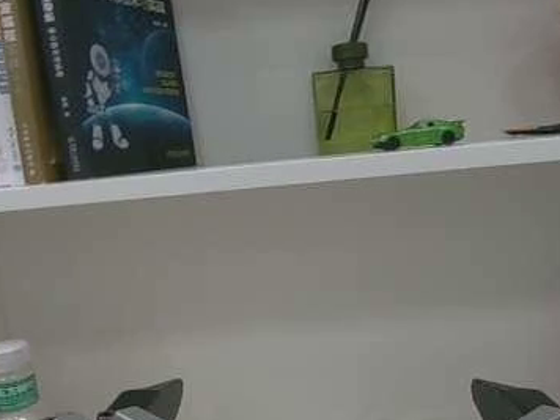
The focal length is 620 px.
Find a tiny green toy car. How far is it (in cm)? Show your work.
Position in the image: (419, 136)
Opposite edges: (380, 137), (465, 131)
Size in the image = sqrt((465 - 380)^2 + (137 - 131)^2) = 85 px
Actual size: about 7.5 cm
Depth = focal length * actual size / size in the image = 620 * 7.5 / 85 = 54.7 cm
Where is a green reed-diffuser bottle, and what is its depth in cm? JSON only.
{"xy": [356, 103], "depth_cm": 67.4}
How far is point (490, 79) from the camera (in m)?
0.704
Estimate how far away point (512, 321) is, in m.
0.750
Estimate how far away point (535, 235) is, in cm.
73.2
